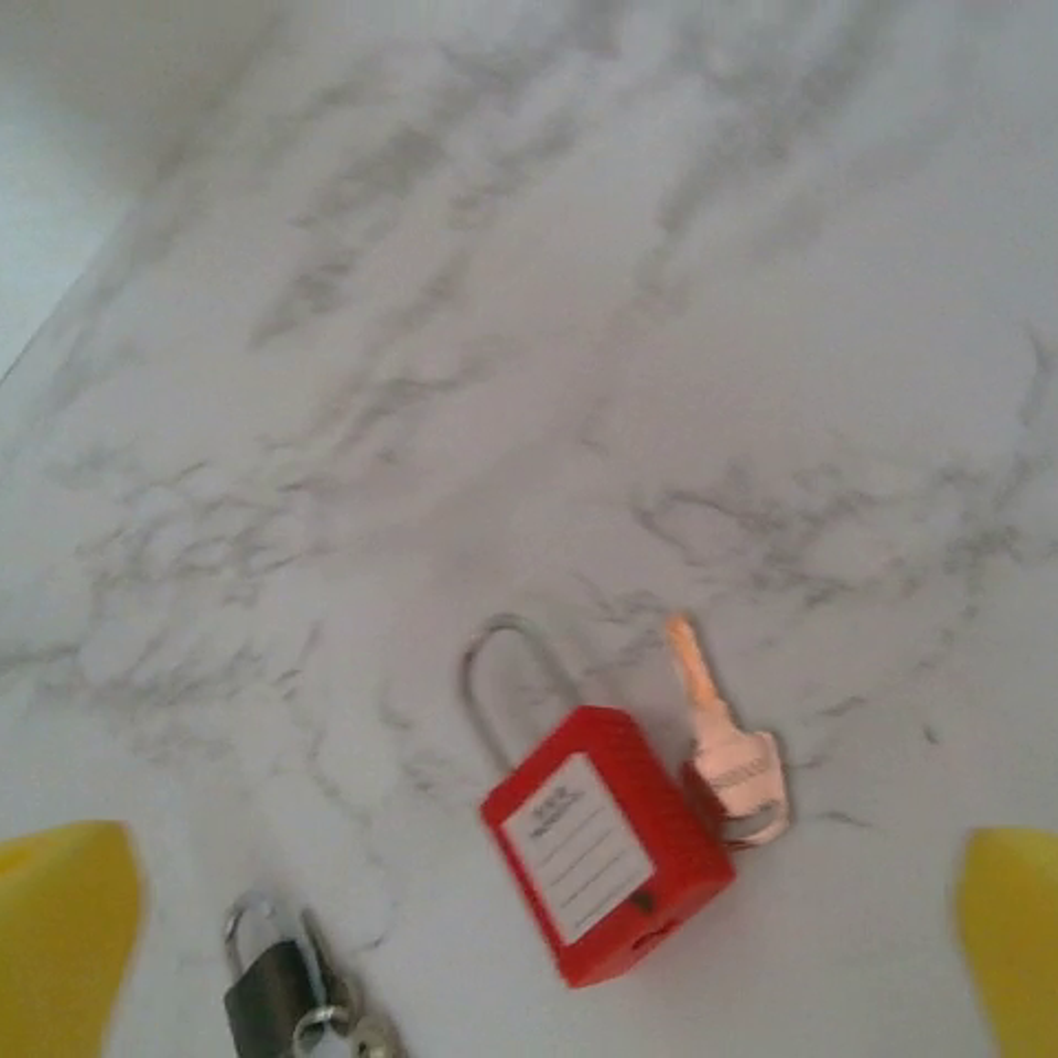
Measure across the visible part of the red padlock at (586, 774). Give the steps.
Real size: about 4.1 cm
Edge pixels: (495, 838), (643, 735)
Size in the image = sqrt((643 - 495)^2 + (838 - 735)^2) = 180 px
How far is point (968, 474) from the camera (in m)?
0.17
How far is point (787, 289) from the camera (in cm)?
20.4
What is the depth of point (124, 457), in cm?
41.5
